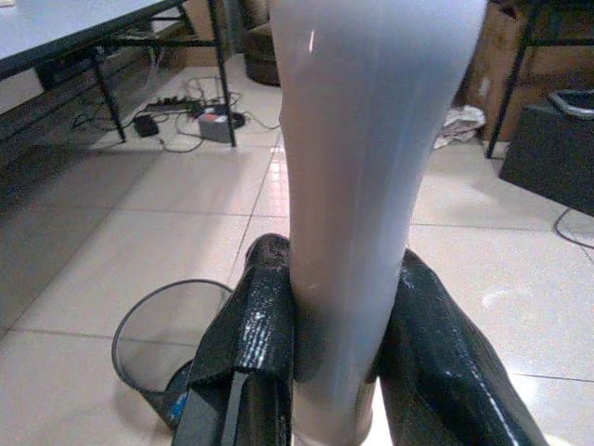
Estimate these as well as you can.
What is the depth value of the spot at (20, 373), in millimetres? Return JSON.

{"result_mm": 847}

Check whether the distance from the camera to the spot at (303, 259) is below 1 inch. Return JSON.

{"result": false}

